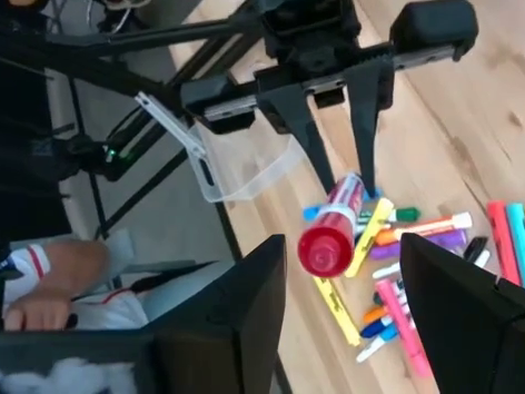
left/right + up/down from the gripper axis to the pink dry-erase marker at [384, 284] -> 72mm right / 211mm down.
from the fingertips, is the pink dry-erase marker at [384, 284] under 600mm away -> Yes.
